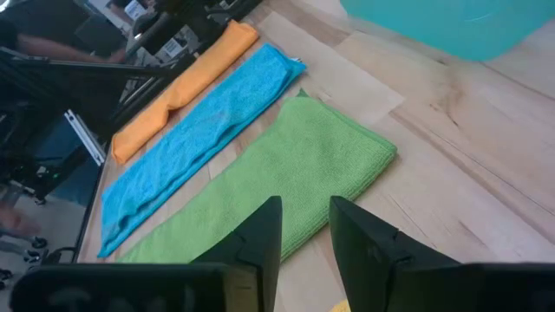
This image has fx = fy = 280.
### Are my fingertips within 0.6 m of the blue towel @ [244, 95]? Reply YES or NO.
YES

